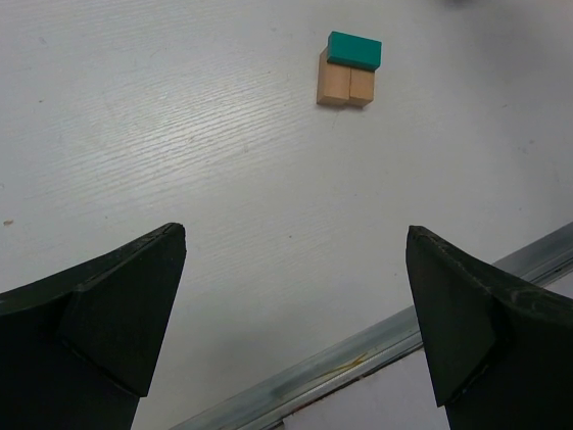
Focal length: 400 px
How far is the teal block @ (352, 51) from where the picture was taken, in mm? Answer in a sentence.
The depth of the teal block @ (352, 51) is 369 mm.
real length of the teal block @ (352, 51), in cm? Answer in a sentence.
At its longest, the teal block @ (352, 51) measures roughly 5.1 cm.
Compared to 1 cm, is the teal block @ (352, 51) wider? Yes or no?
yes
